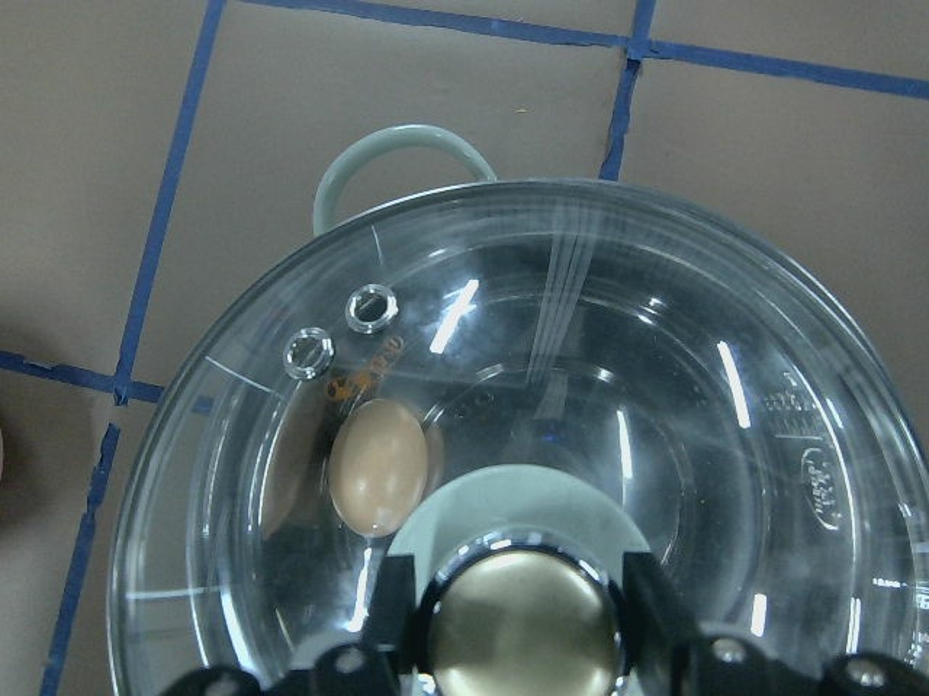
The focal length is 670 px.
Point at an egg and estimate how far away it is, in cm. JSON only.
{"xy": [379, 460], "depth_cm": 27.6}
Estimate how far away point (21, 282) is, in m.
0.388
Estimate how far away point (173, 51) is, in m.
0.392
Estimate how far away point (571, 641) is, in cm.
14.0
